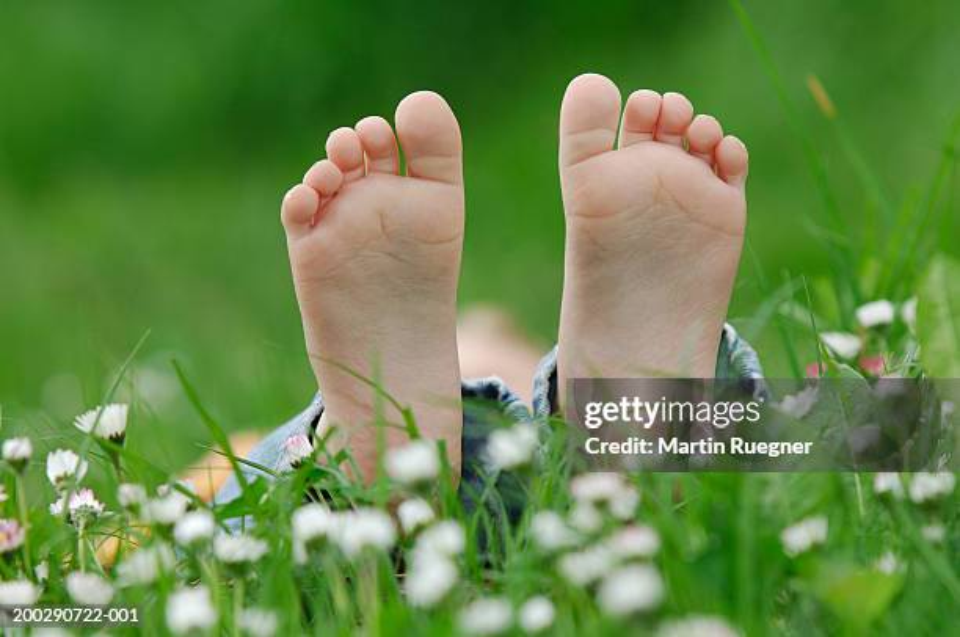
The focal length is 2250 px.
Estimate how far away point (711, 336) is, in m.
1.018
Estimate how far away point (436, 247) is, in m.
1.018
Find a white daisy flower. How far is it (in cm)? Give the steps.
Location: (631, 590)
Edge pixels: (596, 600), (662, 581)
Apparent size = sqrt((662 - 596)**2 + (600 - 581)**2) = 69 px
Physical size ~ 2.2 cm
Depth = focal length * physical size / apparent size = 2250 * 2.2 / 69 = 71.7 cm
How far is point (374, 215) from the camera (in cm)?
101.5
